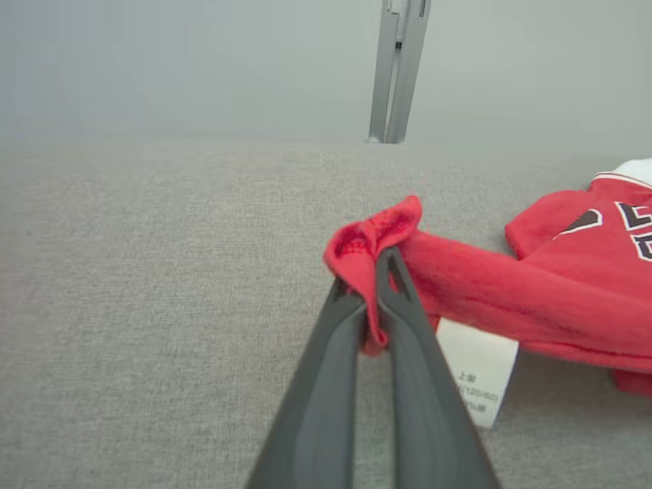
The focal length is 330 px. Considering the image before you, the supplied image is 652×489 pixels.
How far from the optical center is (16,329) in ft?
0.609

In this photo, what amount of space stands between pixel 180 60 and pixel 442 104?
487mm

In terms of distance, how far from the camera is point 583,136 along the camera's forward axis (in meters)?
0.684

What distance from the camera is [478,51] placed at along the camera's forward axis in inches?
22.43

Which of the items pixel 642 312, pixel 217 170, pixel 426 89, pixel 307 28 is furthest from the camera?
pixel 426 89

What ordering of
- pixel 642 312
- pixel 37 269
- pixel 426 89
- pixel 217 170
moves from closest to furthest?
pixel 642 312, pixel 37 269, pixel 217 170, pixel 426 89

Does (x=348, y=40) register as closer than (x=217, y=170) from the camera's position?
No

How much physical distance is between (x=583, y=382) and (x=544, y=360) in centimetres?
2.2

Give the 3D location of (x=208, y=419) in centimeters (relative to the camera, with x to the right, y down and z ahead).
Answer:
(-5.1, 7.7, 15.3)

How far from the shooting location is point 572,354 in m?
0.114

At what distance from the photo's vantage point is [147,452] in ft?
0.475

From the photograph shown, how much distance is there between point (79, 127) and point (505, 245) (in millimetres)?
765

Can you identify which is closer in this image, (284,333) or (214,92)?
(284,333)

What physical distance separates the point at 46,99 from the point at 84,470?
0.719 meters

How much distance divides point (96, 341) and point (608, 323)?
0.230m

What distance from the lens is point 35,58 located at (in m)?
0.573

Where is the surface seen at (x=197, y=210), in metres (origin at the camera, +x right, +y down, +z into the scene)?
(-0.095, -0.026, 0.259)

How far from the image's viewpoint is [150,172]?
11.91 inches

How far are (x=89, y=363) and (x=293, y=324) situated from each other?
0.099 m

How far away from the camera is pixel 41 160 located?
0.322 meters

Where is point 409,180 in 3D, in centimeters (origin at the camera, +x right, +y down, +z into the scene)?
(7.9, -6.0, 30.3)

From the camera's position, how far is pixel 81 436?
14.9 centimetres

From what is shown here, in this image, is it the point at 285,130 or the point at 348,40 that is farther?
the point at 285,130
